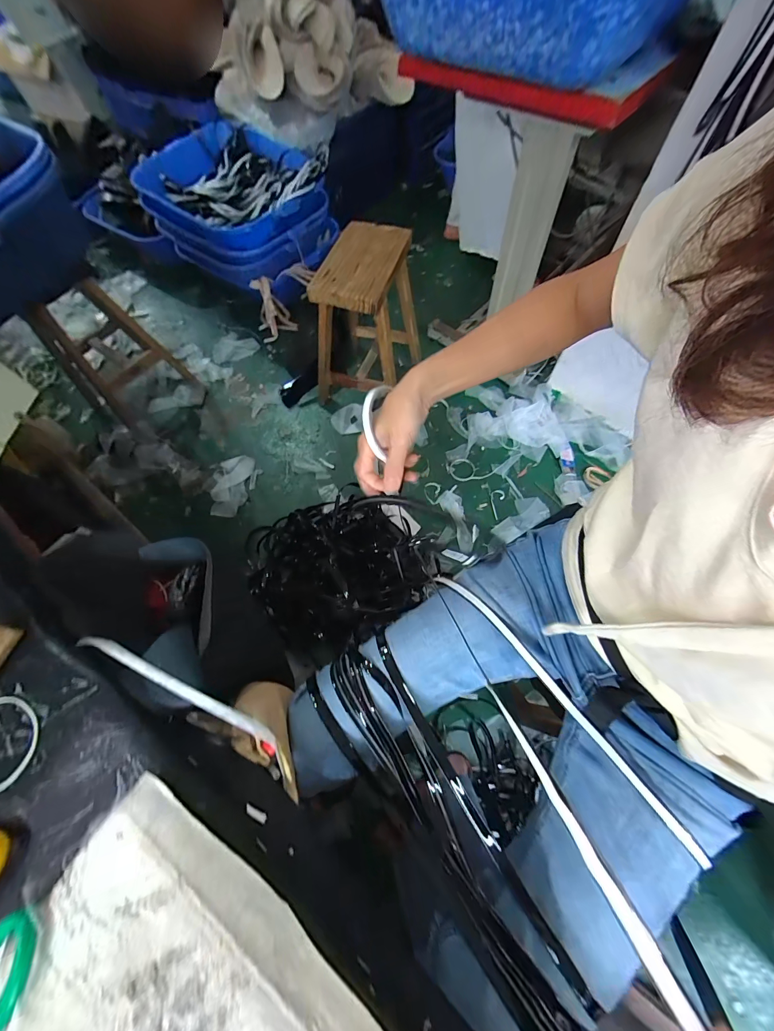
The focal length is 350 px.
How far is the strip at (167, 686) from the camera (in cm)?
32.7
